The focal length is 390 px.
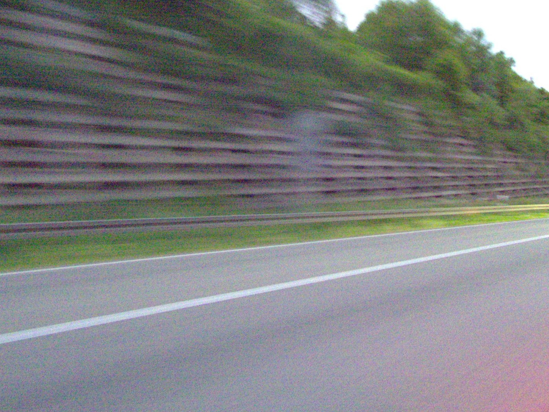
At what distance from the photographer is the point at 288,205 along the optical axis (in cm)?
1688

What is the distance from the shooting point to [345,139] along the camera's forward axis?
64.4 feet

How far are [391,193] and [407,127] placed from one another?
4.90 metres

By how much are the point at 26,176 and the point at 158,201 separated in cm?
364

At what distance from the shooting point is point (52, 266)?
7953 millimetres

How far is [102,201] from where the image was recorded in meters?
13.0

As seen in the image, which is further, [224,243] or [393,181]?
[393,181]

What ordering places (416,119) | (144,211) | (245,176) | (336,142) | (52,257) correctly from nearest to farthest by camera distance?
(52,257)
(144,211)
(245,176)
(336,142)
(416,119)

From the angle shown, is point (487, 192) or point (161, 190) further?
point (487, 192)

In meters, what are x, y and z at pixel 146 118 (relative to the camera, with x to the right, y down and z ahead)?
(-4.37, -2.92, 13.71)

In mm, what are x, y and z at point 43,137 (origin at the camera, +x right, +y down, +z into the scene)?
(-6795, -1981, 12074)

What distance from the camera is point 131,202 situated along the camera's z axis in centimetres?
1324

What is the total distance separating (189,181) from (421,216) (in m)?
10.1

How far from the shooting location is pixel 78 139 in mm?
12593

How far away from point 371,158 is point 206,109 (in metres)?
9.56

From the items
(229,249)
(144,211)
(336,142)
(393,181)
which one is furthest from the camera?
(393,181)

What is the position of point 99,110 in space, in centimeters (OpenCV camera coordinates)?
(-564, -299, 1303)

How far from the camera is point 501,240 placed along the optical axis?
11.3 metres

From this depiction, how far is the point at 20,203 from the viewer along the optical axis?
11.6 meters

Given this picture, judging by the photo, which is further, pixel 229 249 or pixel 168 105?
pixel 168 105

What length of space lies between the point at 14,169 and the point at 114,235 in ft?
15.9

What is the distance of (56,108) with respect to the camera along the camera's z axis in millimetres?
12324

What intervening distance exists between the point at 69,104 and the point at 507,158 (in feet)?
105
